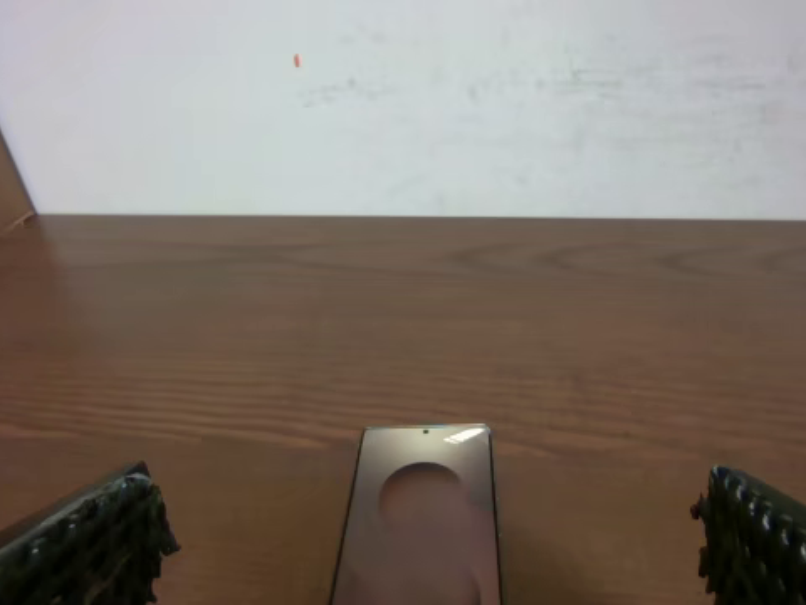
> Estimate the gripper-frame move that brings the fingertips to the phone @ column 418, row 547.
1.4 centimeters left; 15.4 centimeters down; 11.8 centimeters forward
